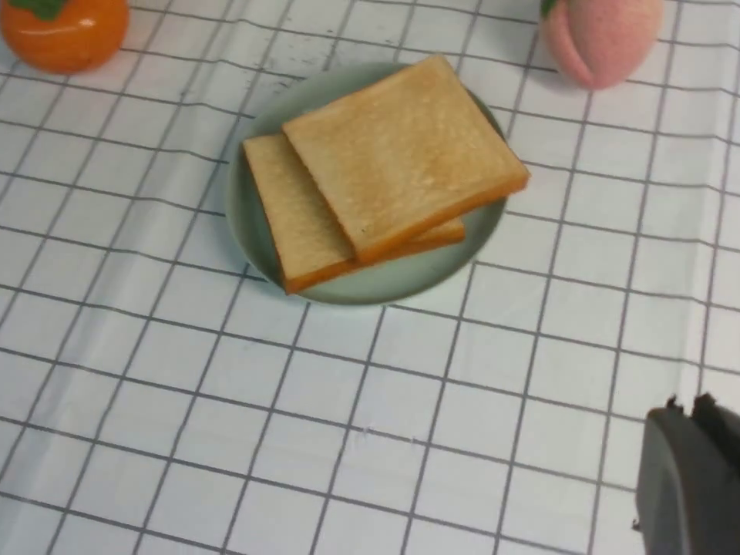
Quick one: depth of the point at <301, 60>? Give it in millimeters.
522 millimeters

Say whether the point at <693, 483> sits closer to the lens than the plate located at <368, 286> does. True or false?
True

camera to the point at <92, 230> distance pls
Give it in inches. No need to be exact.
19 inches

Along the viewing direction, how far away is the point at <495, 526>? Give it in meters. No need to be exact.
0.37 meters

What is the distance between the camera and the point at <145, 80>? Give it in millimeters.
535 millimeters

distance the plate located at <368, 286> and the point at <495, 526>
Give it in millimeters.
159 millimeters

